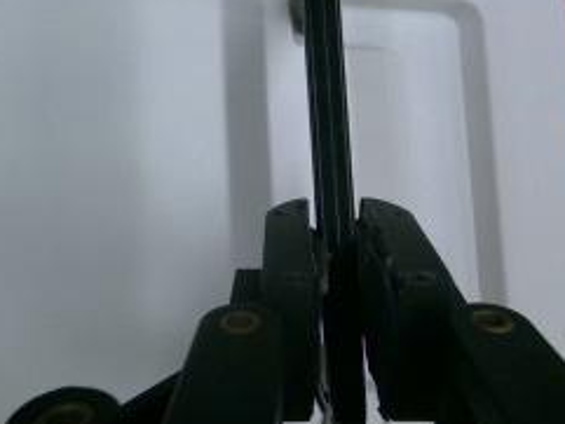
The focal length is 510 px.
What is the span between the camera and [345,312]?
0.308 feet

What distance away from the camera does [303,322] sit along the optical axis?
75 millimetres

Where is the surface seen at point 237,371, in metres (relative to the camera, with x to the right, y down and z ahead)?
(-0.005, 0.019, 0.060)

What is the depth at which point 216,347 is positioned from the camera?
2.51 inches

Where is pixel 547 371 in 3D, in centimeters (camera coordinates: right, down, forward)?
(3.1, 1.9, 5.9)

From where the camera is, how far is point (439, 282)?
0.076m

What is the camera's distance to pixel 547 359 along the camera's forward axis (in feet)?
0.200

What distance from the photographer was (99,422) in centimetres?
5.5

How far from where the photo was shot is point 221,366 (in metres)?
0.060

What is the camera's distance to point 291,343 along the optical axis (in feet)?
0.245

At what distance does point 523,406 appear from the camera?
5.4 cm

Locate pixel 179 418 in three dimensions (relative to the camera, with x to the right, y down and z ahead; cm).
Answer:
(-1.1, 2.1, 5.3)
